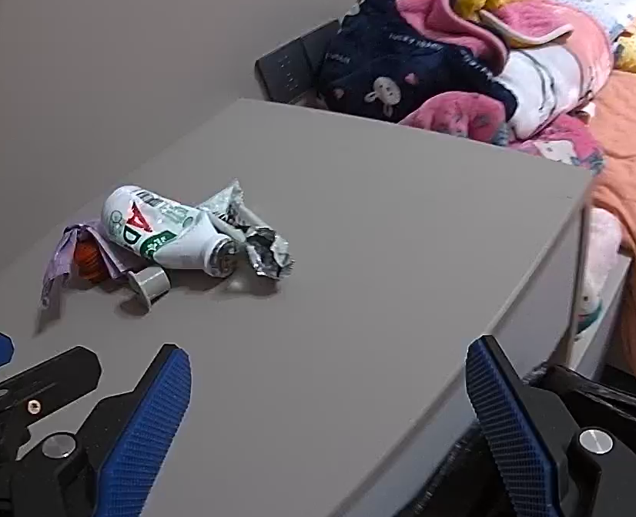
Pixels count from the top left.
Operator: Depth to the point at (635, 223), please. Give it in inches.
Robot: Maybe 24.6 in.
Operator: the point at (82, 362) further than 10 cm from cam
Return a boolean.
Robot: true
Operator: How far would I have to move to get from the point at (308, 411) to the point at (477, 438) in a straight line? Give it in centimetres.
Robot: About 12.9 cm, straight-line.
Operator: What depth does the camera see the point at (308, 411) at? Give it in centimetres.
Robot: 25.7 cm or so.
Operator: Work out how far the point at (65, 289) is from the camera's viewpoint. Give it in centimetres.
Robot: I'd estimate 42.8 cm.
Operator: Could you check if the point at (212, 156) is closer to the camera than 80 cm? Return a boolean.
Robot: true
